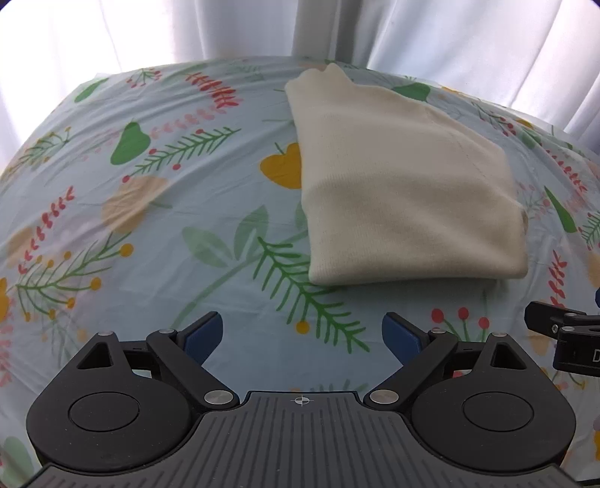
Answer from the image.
Can you tell how far the surface at (102, 277) is from the camera?

Somewhere near 203 mm.

From where the camera stands, is the surface at (116, 152) or the surface at (424, 196) closer?

The surface at (424, 196) is closest.

Is the surface at (437, 66) at a shallower depth than the surface at (253, 295)? Reply YES or NO.

NO

Report the point-to-point distance between the surface at (102, 277) and the surface at (424, 196).

It comes to 283 mm.

Checking: how far is the surface at (236, 338) from my camera right now?

About 191 mm from the camera.

I want to know how far the surface at (502, 357) is from the camera.

Depth: 75 mm.

Give an estimate of the distance between the surface at (253, 295) and the surface at (502, 357).

About 171 mm, straight-line.

